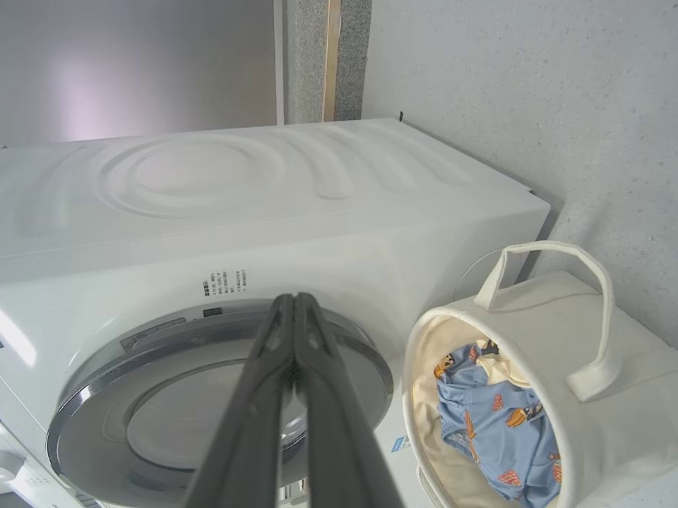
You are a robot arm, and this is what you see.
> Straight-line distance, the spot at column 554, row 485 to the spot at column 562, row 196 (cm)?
The spot at column 554, row 485 and the spot at column 562, row 196 are 36.7 cm apart.
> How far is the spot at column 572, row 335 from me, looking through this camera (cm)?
The spot at column 572, row 335 lies at roughly 38.6 cm from the camera.
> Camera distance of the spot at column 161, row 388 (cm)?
By my estimate, the spot at column 161, row 388 is 38.8 cm from the camera.
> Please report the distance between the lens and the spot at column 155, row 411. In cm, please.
The depth of the spot at column 155, row 411 is 42.4 cm.
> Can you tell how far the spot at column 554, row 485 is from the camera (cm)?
In this image, the depth of the spot at column 554, row 485 is roughly 36.5 cm.
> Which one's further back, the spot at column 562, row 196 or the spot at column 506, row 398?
Comparing how far the spot at column 562, row 196 and the spot at column 506, row 398 are from the camera, the farther is the spot at column 562, row 196.
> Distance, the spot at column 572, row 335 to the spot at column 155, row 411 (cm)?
Measured in 3D, the distance from the spot at column 572, row 335 to the spot at column 155, row 411 is 49.4 cm.
